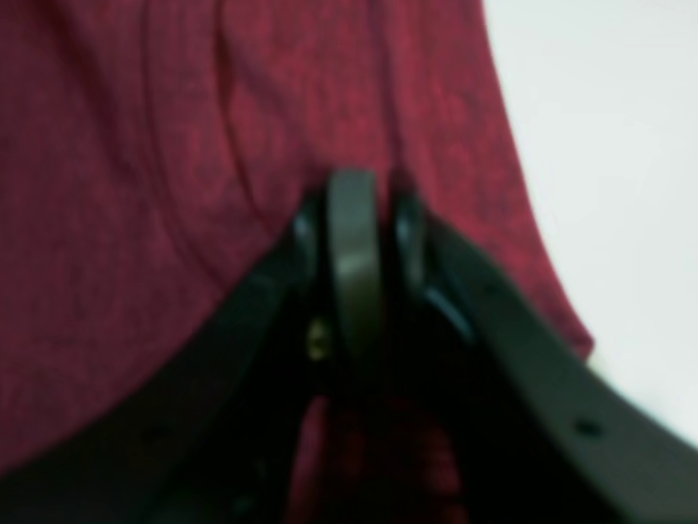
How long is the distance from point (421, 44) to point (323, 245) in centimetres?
5.5

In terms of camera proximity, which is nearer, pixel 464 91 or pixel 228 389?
pixel 228 389

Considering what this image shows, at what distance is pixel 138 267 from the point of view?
0.124 meters

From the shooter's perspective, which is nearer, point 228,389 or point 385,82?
point 228,389

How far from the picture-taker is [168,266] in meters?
0.124

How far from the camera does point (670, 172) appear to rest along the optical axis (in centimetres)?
11.3

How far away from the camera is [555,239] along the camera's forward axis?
0.377 feet

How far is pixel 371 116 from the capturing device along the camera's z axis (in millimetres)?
121

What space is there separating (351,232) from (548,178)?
51 millimetres

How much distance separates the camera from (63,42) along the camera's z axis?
128 mm

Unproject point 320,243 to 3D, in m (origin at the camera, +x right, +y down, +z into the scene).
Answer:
(-0.005, -0.004, 0.098)

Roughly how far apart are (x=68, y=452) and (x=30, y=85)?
10.8cm

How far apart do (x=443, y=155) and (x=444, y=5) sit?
0.035 m

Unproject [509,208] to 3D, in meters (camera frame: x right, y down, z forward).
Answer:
(0.036, -0.012, 0.115)

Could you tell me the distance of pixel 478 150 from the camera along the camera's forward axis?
0.380 ft

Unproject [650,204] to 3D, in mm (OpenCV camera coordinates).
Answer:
(67, -13, 113)

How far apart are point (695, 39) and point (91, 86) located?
14.0 centimetres

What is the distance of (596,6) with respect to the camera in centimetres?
11.8

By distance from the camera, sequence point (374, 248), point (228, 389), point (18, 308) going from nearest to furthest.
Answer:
point (228, 389)
point (374, 248)
point (18, 308)

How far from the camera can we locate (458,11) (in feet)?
0.390

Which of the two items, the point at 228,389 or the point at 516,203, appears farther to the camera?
the point at 516,203

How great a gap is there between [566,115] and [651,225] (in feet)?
0.102

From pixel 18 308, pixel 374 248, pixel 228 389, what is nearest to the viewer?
pixel 228 389
